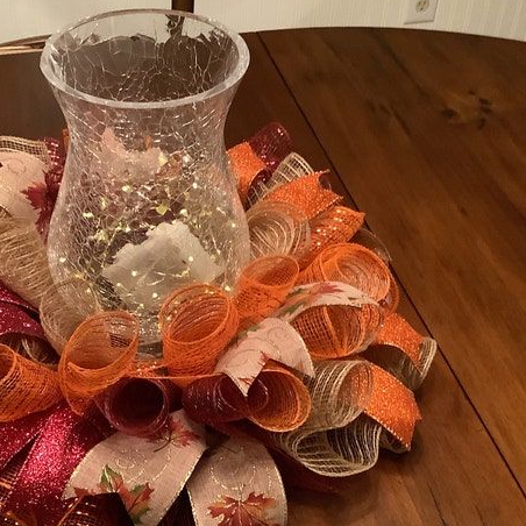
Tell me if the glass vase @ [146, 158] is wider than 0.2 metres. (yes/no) No.
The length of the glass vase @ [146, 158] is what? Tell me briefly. About 0.270 metres, I think.
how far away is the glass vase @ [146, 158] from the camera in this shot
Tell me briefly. 1.049 metres from the camera.
